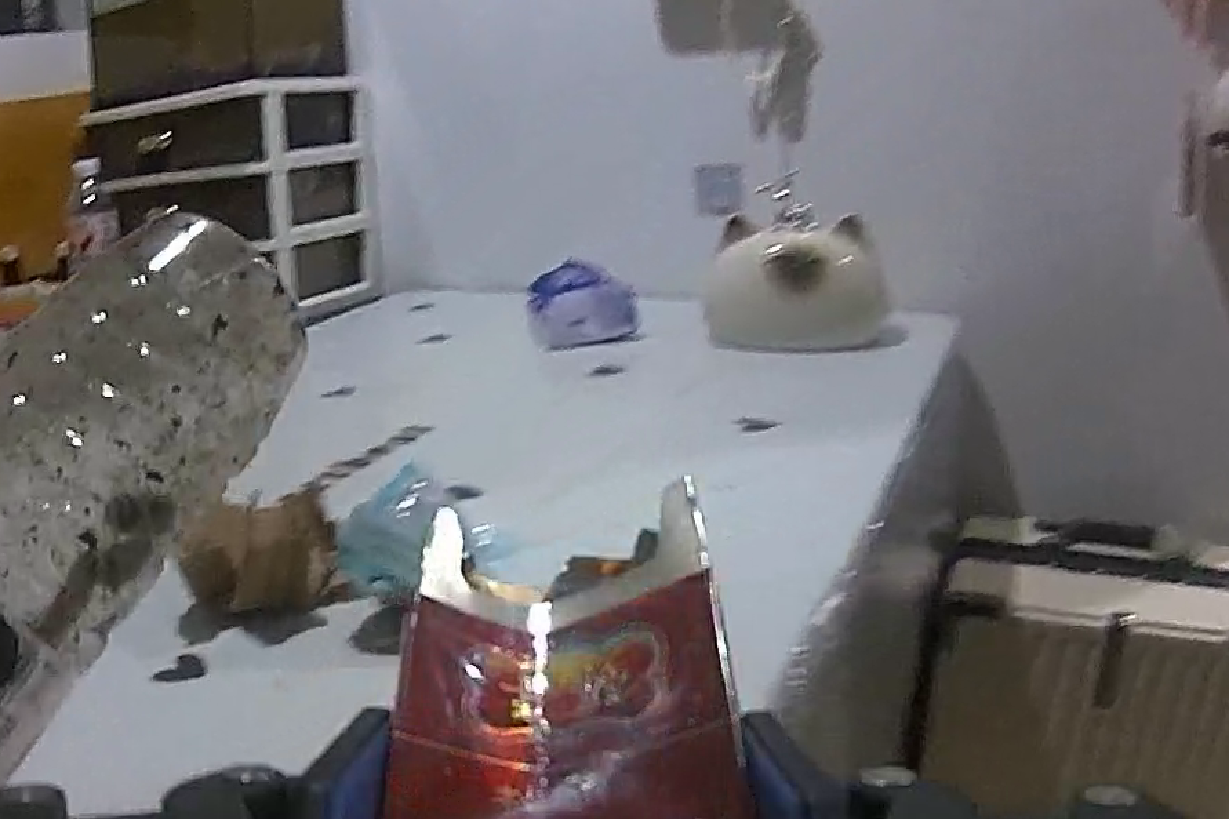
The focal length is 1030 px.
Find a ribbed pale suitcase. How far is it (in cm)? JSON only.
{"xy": [1106, 669], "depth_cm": 85.4}
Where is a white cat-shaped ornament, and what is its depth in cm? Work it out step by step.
Pixel: (796, 297)
Opposite edges: (704, 285), (886, 285)
Span in pixels = 886 - 704 = 182 px
Actual span ≈ 17.2 cm
Distance = focal length * actual span / span in pixels = 1030 * 17.2 / 182 = 97.3 cm
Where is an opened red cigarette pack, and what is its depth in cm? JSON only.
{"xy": [568, 765], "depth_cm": 12.6}
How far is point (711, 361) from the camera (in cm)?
90.9
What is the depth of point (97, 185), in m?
1.18
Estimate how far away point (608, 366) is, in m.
0.92
